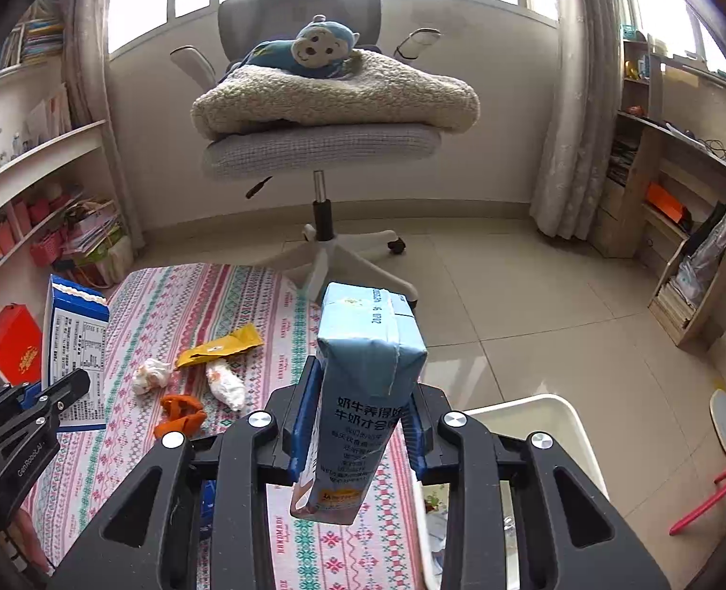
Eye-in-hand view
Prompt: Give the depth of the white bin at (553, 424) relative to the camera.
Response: 0.301 m.

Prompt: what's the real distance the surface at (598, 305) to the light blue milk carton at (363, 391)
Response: 1.128 m.

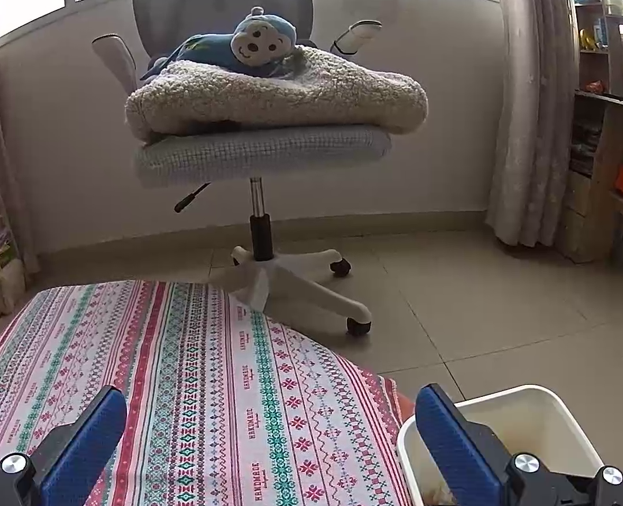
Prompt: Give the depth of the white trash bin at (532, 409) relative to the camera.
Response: 0.350 m.

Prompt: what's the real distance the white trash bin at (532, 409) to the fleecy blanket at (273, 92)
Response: 0.587 m.

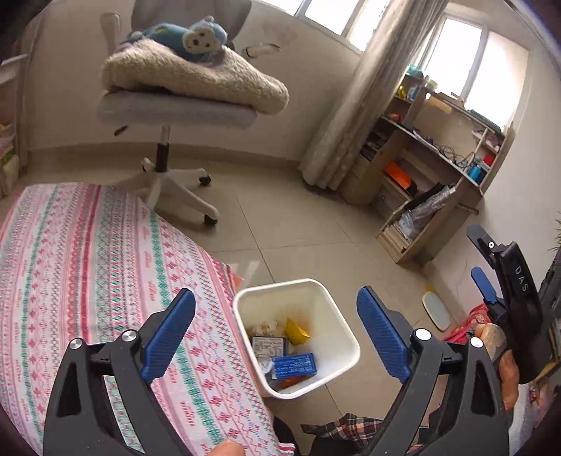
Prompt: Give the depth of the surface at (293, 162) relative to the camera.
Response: 1.571 m.

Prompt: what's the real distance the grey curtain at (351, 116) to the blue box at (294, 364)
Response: 1.308 m.

